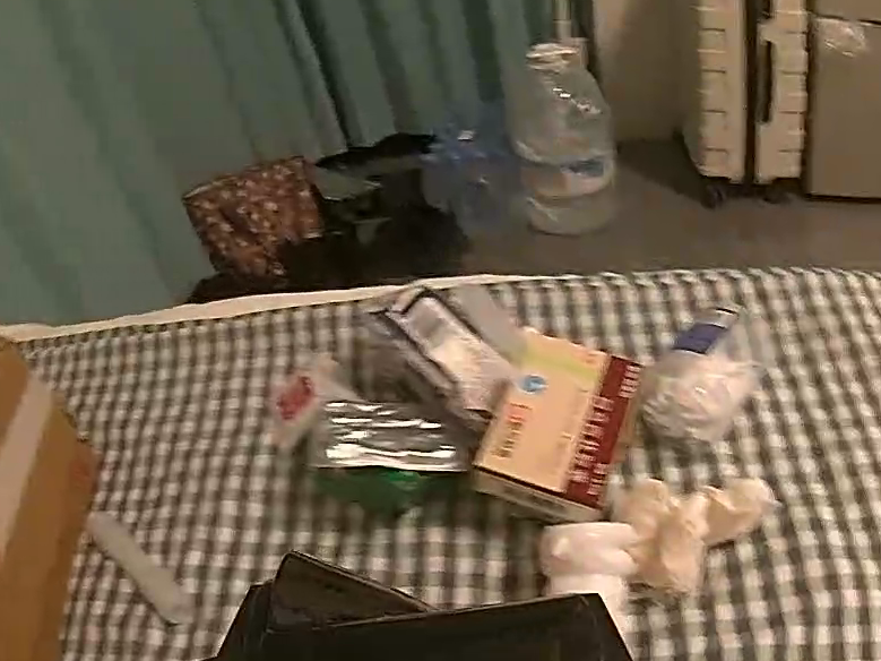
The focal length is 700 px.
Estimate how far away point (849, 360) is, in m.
0.398
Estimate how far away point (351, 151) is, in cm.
198.5
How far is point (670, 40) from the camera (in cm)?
152.9
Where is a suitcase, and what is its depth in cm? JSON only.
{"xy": [743, 20], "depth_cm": 116.0}
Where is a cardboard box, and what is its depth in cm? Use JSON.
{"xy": [554, 439], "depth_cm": 35.9}
